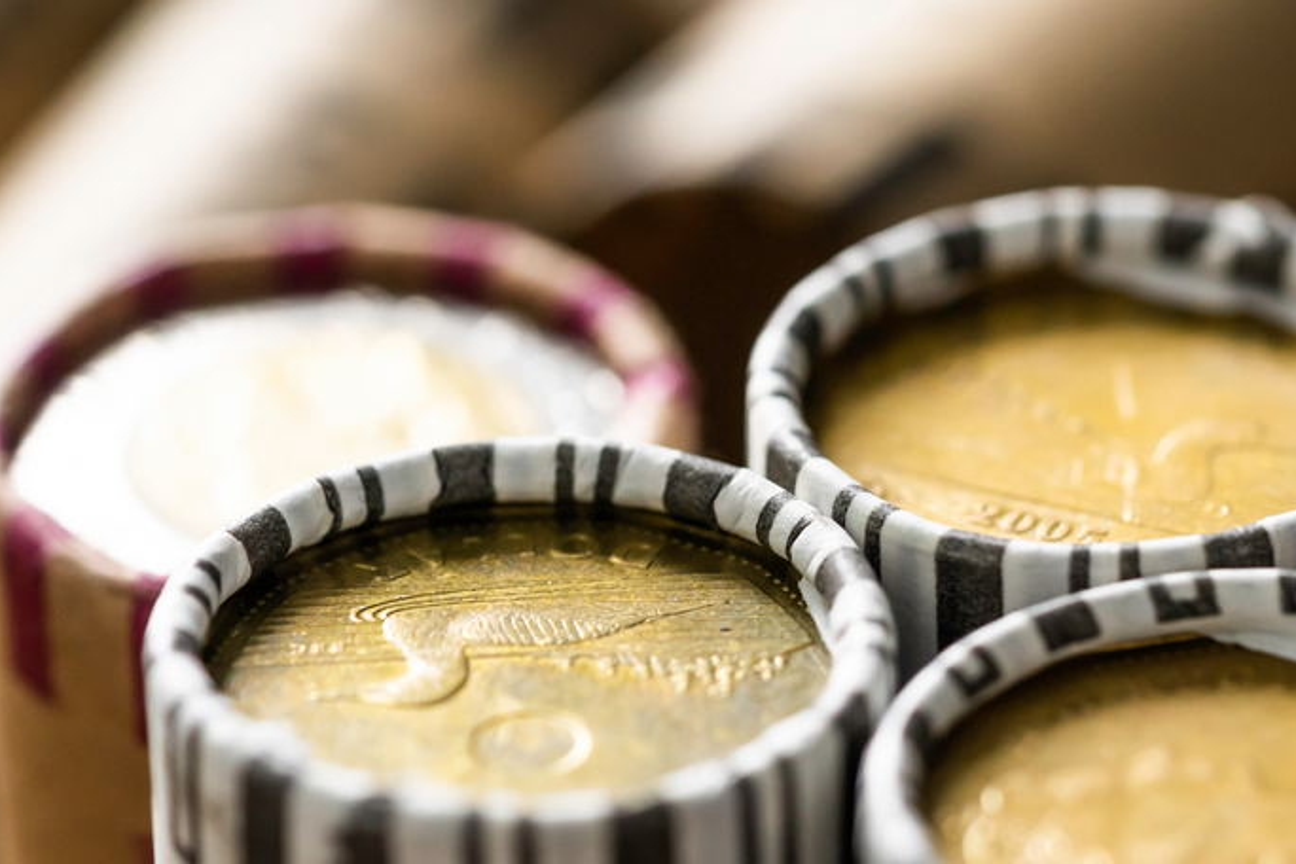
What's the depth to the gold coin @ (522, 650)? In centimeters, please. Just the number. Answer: 11.7
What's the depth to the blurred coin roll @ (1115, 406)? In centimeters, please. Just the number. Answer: 13.4
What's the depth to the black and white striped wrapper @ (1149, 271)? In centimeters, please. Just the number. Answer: 14.2
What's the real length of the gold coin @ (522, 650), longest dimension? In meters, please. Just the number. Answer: 0.023
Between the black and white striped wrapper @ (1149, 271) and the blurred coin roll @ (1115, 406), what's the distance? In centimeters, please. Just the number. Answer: 1.0
